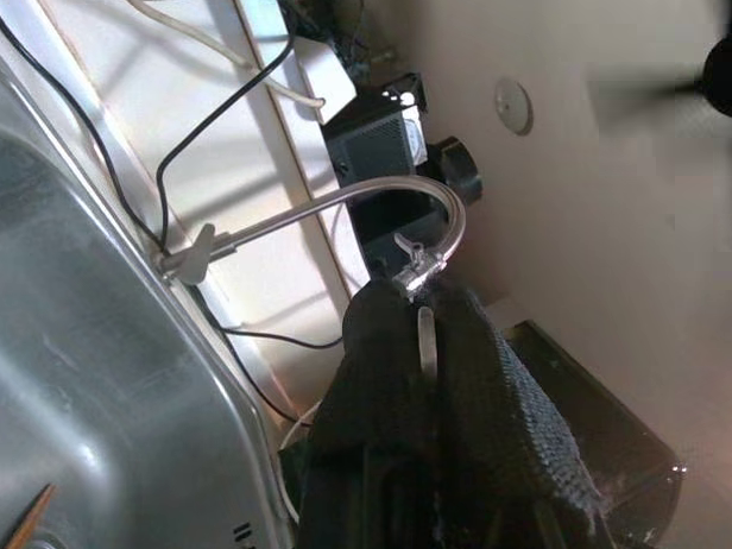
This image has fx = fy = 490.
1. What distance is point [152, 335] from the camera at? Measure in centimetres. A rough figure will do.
Close to 55 cm.
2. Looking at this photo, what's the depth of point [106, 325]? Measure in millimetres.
It's about 516 mm away.
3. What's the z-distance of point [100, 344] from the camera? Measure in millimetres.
Close to 526 mm.
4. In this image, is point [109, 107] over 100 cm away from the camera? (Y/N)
N.
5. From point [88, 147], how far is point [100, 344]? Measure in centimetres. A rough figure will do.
Around 21 cm.
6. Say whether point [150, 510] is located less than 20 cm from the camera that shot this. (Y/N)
N.
